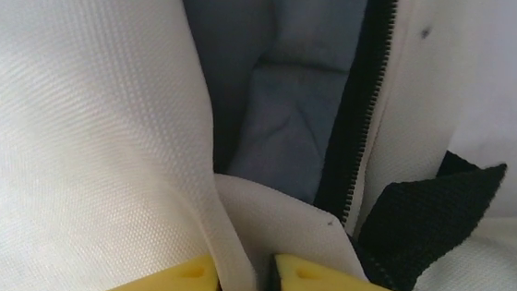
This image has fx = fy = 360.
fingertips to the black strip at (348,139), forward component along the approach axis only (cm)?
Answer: 3 centimeters.
